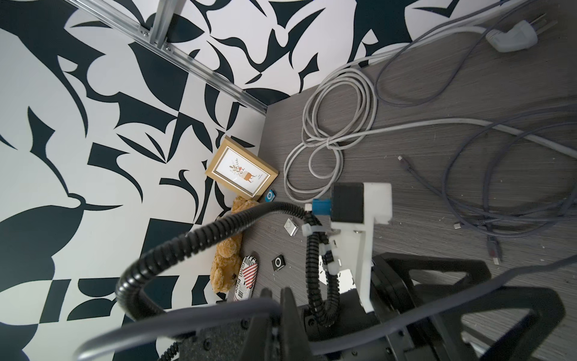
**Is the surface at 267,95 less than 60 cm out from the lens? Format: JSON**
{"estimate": false}

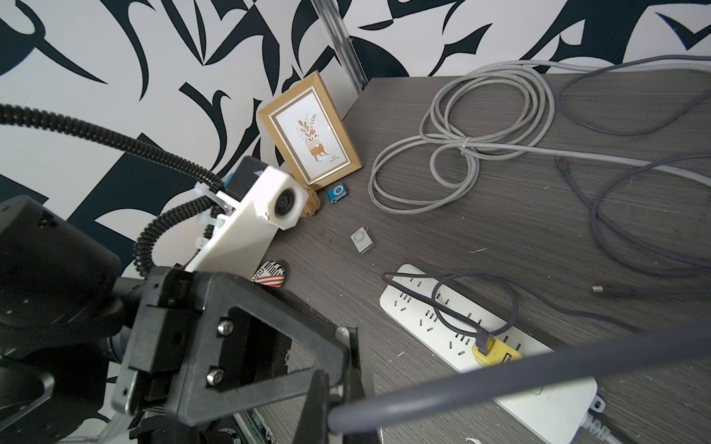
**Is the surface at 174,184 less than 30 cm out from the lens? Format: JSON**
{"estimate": false}

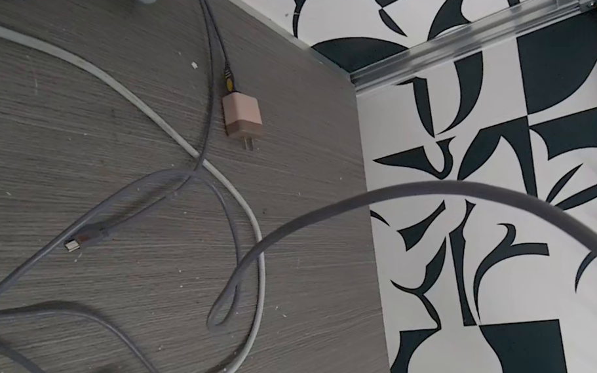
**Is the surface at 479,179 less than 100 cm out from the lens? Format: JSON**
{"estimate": true}

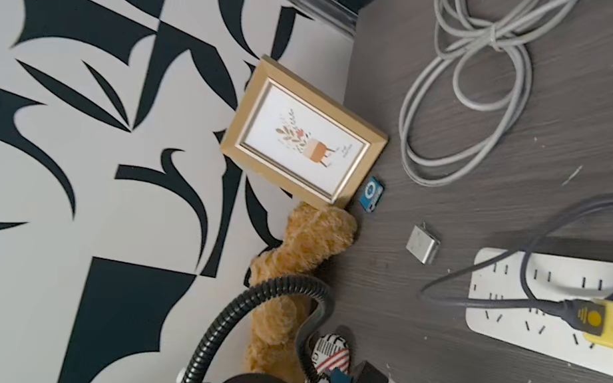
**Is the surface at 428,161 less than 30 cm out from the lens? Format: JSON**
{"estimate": false}

